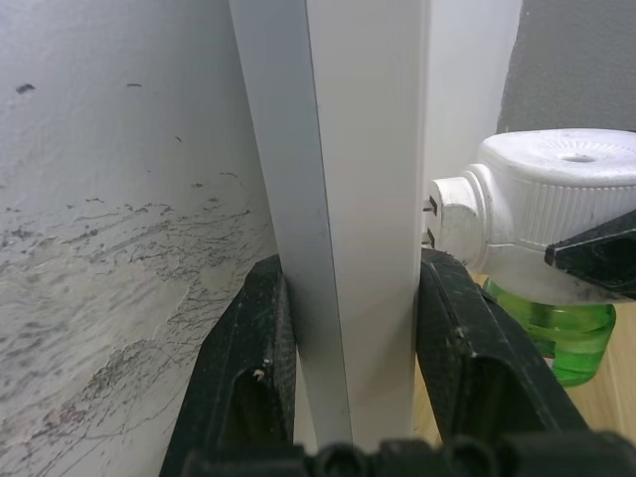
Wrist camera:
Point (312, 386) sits 4 in from the camera.
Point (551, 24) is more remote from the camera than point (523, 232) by 16 in.
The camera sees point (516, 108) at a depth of 23 in.
